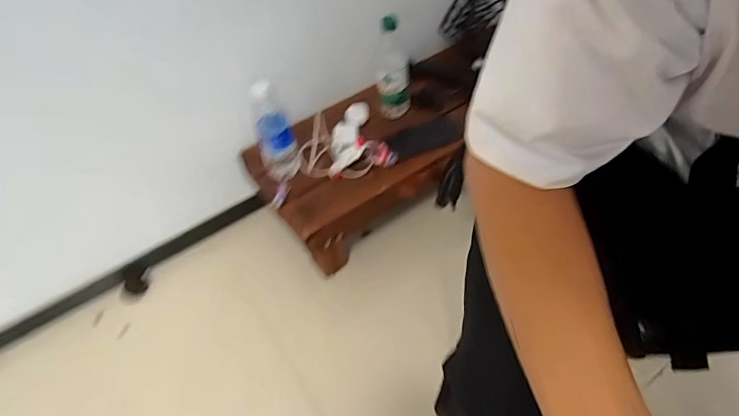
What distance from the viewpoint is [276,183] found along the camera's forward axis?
941 mm

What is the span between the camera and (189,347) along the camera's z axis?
0.929 m

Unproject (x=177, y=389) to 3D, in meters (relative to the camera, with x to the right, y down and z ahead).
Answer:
(-0.364, 0.342, 0.883)

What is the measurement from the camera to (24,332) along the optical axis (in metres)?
0.931

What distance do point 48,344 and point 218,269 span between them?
34.3 cm

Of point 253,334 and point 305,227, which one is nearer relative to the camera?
point 305,227

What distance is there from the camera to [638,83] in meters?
0.221

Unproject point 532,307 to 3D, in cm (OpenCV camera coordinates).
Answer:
(9.9, 6.0, 28.0)

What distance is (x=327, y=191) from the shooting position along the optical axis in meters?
0.893

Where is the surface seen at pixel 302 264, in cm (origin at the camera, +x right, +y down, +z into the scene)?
(-15.0, 12.5, 103.1)

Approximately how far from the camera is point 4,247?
840 millimetres

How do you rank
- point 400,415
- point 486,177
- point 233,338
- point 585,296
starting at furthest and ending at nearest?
point 233,338 > point 400,415 > point 486,177 > point 585,296

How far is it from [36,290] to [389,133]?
2.552 ft

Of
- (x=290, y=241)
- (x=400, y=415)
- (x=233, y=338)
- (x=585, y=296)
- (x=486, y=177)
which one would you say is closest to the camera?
(x=585, y=296)

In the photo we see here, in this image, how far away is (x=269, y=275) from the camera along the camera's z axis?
40.27 inches

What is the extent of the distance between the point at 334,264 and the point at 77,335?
52.8cm

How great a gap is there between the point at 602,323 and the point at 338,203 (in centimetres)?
64.1

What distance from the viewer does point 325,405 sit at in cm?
85.3

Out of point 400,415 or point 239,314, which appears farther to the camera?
point 239,314

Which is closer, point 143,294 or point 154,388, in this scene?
point 154,388

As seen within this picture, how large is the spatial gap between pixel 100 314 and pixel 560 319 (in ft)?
3.173

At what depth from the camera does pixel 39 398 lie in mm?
850

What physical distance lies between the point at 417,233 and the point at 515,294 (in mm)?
779
